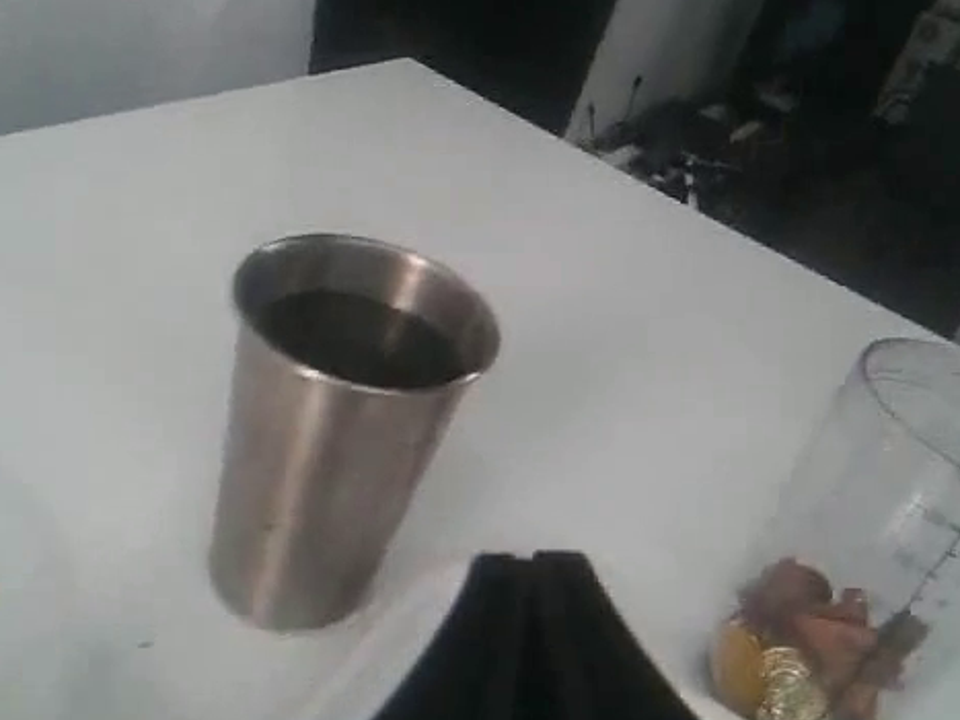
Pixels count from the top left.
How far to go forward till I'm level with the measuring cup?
About 7.3 in
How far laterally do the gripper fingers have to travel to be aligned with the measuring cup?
Right 5.3 in
